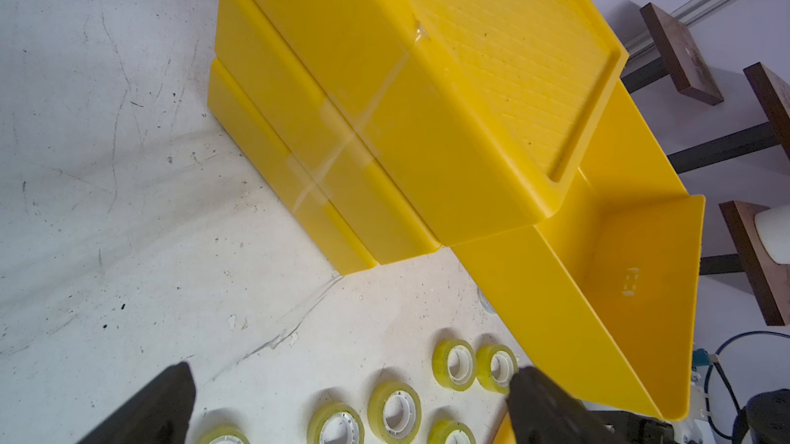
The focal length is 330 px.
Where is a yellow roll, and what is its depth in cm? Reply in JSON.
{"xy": [397, 427], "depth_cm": 30.7}
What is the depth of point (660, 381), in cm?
18.0
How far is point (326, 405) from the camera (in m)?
0.288
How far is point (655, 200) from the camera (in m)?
0.279
